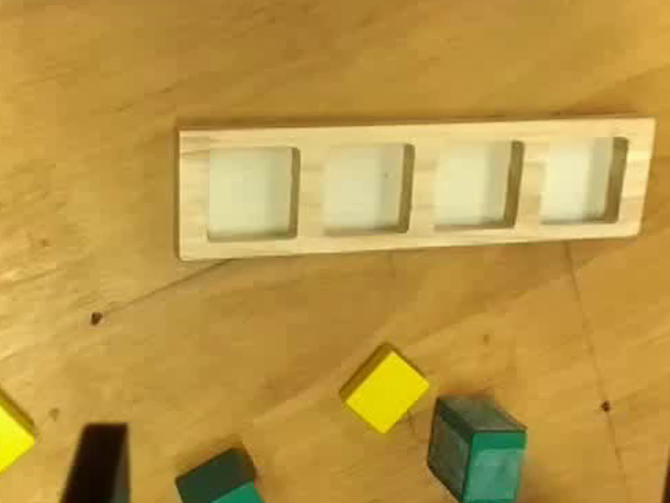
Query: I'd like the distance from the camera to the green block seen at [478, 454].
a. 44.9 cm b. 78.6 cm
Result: a
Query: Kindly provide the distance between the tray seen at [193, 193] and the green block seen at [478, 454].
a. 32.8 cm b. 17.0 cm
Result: b
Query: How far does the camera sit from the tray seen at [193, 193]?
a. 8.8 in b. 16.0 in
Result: b
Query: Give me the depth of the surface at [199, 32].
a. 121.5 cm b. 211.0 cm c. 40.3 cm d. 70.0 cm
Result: c
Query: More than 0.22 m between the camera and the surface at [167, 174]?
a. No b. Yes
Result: b
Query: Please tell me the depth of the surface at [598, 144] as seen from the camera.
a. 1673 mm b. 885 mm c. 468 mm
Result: c
